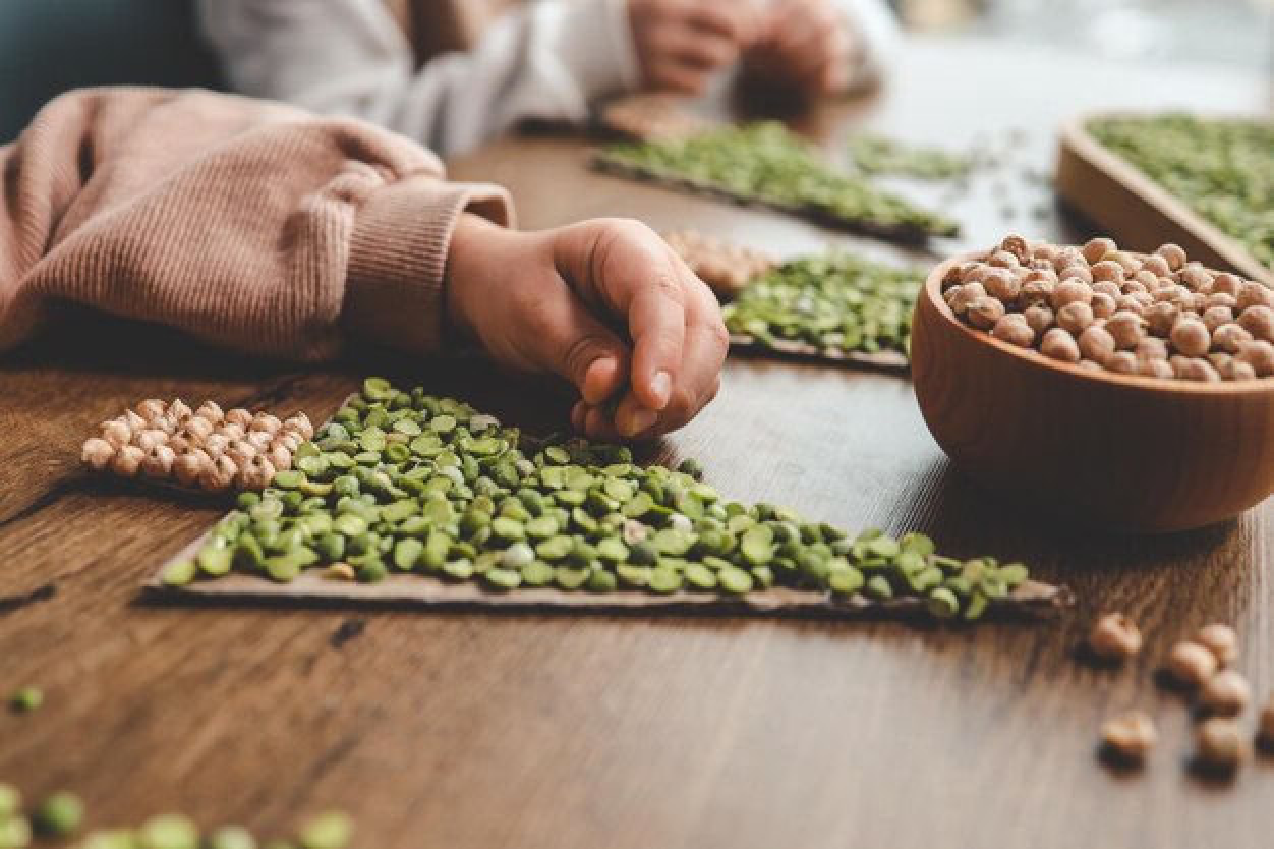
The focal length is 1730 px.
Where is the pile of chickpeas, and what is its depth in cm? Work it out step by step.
Position in the image: (196, 444)
Endpoints: (84, 444), (308, 438)
Apparent span = √((308 - 84)² + (444 - 438)²) = 224 px
Physical span ≈ 5.2 cm
Distance from the camera = focal length × physical span / apparent span = 1730 × 5.2 / 224 = 40.2 cm
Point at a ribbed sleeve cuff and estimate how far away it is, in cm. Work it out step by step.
Position in the image: (410, 259)
Endpoints: (369, 336), (448, 184)
Apparent span = √((448 - 369)² + (336 - 184)²) = 171 px
Physical span ≈ 4.7 cm
Distance from the camera = focal length × physical span / apparent span = 1730 × 4.7 / 171 = 47.5 cm
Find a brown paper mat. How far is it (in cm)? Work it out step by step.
Position in the image: (568, 601)
Endpoints: (145, 585), (1073, 601)
Apparent span = √((1073 - 145)² + (601 - 585)²) = 928 px
Physical span ≈ 19.4 cm
Distance from the camera = focal length × physical span / apparent span = 1730 × 19.4 / 928 = 36.2 cm
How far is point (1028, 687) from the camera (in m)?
0.35
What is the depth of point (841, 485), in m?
0.41
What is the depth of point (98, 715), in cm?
32.9
